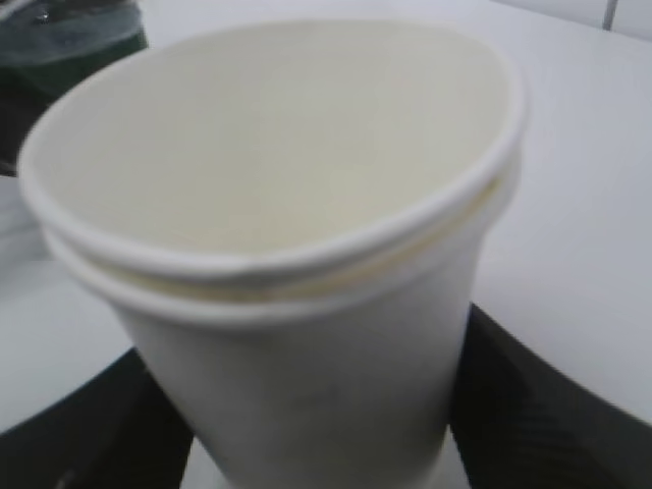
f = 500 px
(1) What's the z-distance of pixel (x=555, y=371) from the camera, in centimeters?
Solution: 8.7 centimeters
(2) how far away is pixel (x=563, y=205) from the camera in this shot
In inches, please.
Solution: 8.3 inches
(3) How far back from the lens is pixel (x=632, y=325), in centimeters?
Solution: 15.6 centimeters
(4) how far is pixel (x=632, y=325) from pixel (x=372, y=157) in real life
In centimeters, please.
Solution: 10.8 centimeters
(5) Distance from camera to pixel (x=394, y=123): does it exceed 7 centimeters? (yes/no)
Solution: Yes
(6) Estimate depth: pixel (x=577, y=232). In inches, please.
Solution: 7.7 inches
